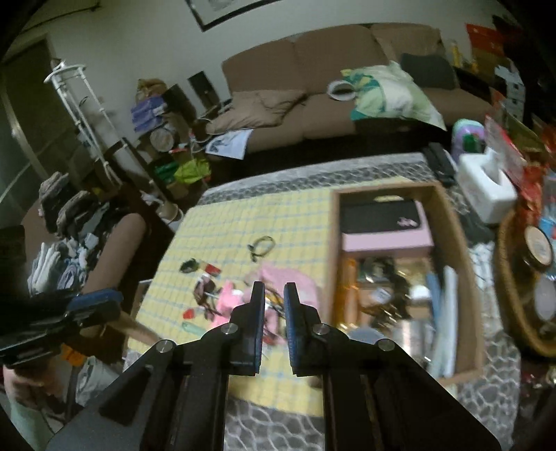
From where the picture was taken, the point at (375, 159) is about 58 centimetres away.
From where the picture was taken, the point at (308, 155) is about 110 centimetres away.
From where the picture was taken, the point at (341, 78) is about 116 centimetres away.
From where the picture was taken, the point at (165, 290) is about 53 centimetres away.
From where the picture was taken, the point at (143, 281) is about 91 centimetres away.
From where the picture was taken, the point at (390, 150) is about 93 centimetres away.
